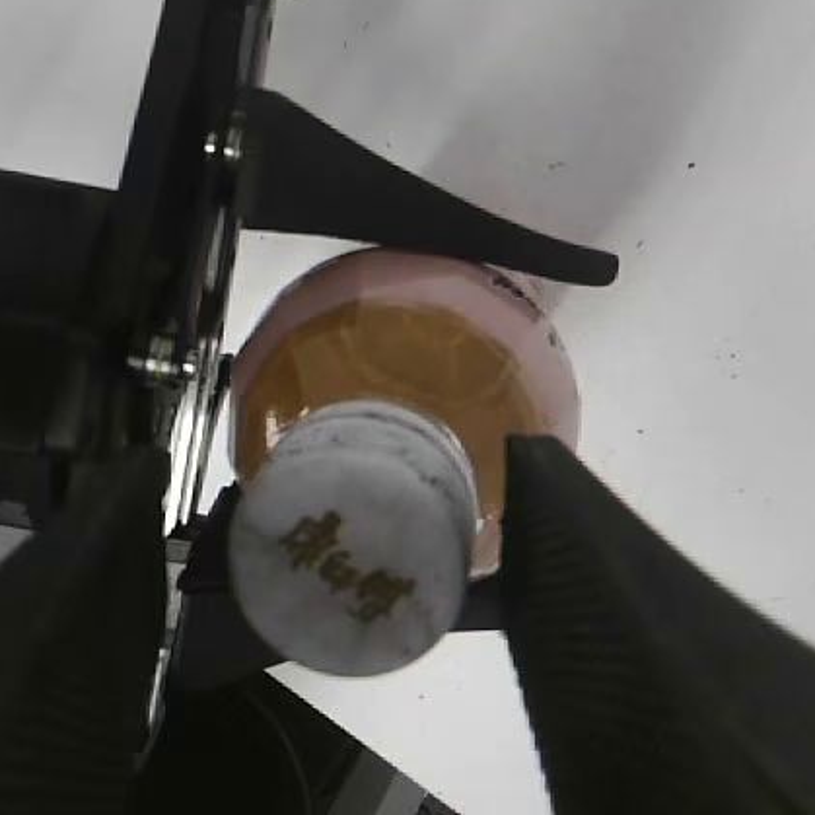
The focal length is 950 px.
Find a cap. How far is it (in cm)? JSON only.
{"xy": [351, 545], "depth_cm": 10.6}
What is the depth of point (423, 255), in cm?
15.9
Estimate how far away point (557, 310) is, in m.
0.319
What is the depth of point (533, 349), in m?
0.152
